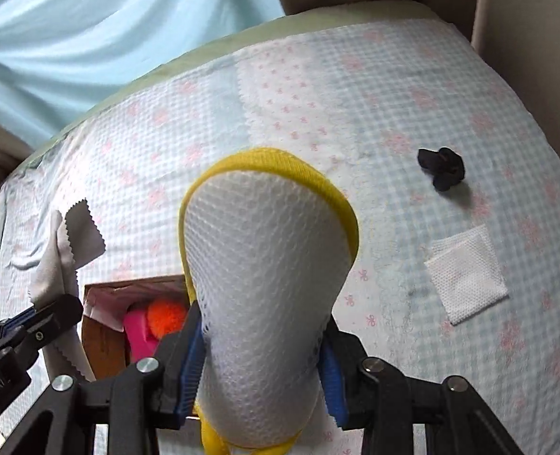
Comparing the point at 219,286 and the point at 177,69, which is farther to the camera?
the point at 177,69

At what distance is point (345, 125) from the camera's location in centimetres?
46.0

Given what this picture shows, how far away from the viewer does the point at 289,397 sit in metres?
0.095

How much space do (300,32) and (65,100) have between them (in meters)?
0.950

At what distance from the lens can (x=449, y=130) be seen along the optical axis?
40.9 centimetres

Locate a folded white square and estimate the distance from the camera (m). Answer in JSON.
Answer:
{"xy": [468, 275], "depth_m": 0.332}

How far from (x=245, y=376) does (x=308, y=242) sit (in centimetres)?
5.2

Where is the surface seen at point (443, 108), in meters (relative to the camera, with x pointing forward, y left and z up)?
(0.423, -0.290, 0.209)

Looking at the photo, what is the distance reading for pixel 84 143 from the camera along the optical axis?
651 mm

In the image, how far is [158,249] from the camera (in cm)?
47.1

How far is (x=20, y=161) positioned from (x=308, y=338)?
1387 mm

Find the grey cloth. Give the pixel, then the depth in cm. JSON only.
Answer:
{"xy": [66, 254], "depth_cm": 13.6}

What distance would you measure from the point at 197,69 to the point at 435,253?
25.00 inches

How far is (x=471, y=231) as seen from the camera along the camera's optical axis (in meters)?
0.350

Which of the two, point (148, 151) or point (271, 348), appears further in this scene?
point (148, 151)

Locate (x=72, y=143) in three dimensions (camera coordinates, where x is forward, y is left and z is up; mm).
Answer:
(673, 605, 254)

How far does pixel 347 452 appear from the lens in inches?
11.65

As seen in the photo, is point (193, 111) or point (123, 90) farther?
point (123, 90)

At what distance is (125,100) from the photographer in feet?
2.168

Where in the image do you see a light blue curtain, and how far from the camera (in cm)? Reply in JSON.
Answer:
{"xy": [104, 21], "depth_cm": 64.1}
